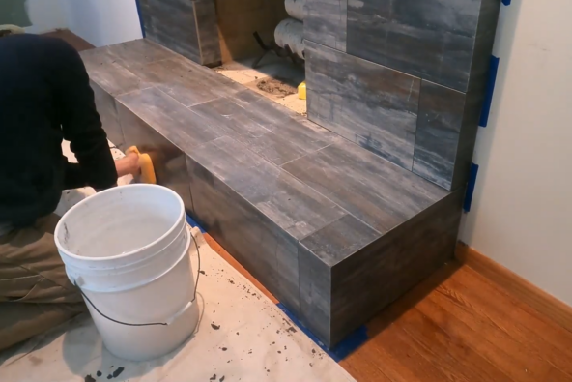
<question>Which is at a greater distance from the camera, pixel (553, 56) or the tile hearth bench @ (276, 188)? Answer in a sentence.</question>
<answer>My answer is the tile hearth bench @ (276, 188).</answer>
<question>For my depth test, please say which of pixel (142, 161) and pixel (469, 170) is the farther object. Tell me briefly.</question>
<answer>Pixel (142, 161), I'd say.</answer>
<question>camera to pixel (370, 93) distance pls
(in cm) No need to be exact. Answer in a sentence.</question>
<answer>Pixel (370, 93) sits about 168 cm away.</answer>
